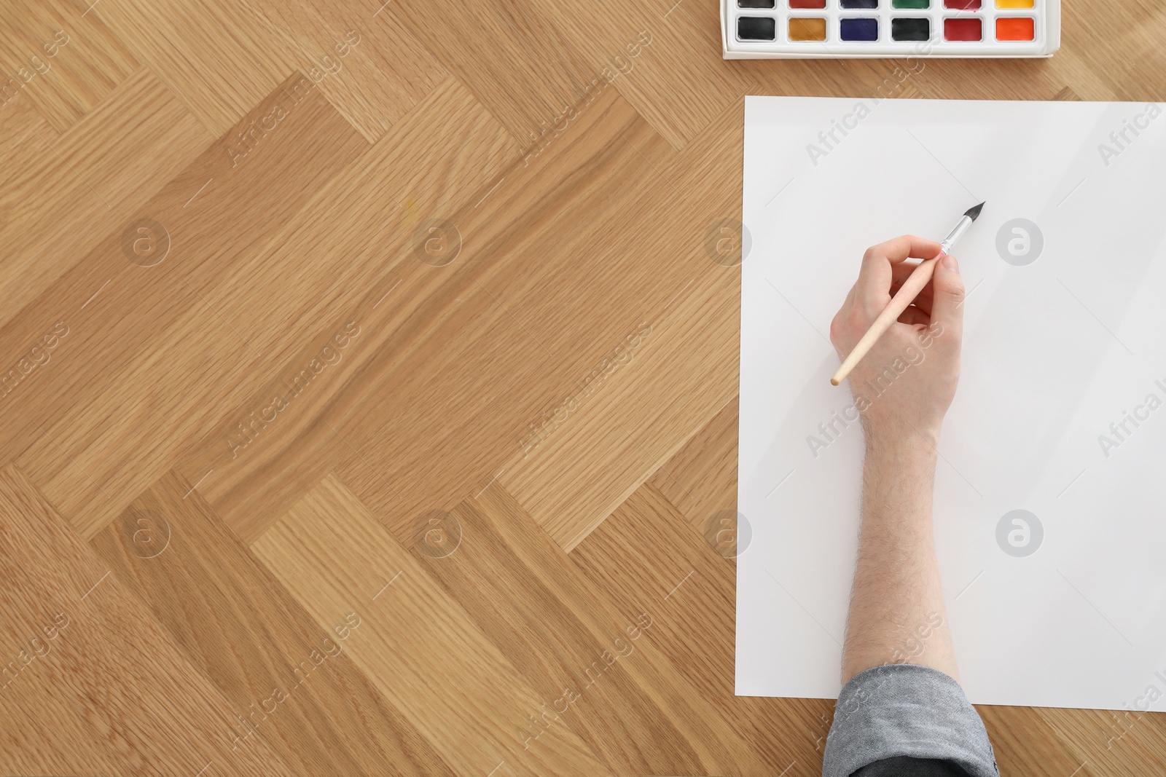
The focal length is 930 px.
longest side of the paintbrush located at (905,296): 15.8 cm
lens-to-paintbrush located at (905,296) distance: 62.8 cm
